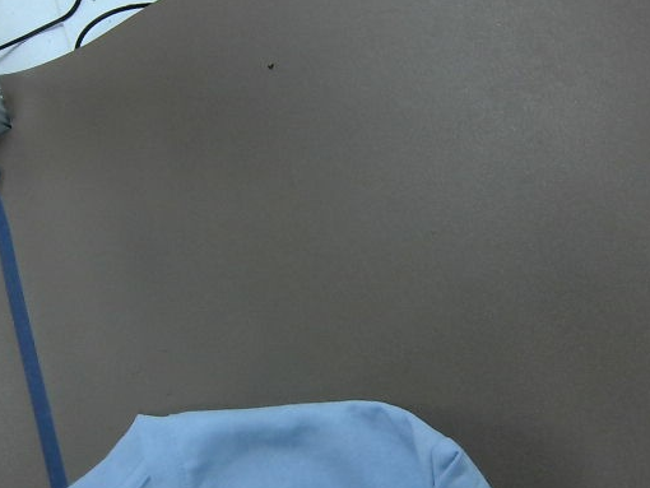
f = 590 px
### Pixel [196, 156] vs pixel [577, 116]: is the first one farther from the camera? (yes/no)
Yes.

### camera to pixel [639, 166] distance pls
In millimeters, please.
244 millimetres.

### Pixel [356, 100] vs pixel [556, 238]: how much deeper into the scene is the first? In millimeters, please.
45 millimetres.

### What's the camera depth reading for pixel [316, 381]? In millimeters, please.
272 millimetres.

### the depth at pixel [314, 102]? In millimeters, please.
301 millimetres.

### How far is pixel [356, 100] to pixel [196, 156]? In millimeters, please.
91 millimetres.

